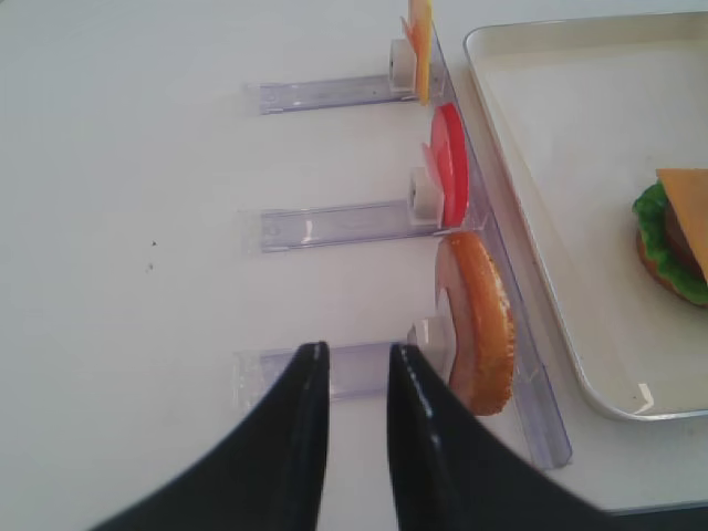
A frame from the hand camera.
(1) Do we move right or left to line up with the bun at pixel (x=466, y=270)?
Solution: right
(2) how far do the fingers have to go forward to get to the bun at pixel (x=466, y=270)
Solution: The bun at pixel (x=466, y=270): 110 mm.
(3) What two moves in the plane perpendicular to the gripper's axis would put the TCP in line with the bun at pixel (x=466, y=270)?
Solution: It's 48 mm to the right and 27 mm down in the gripper's frame.
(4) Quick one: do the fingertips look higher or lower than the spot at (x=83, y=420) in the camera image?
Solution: The fingertips are higher in the camera image.
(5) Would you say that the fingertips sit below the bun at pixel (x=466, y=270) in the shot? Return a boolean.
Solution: True.
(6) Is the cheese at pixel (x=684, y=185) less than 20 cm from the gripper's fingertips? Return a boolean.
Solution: false
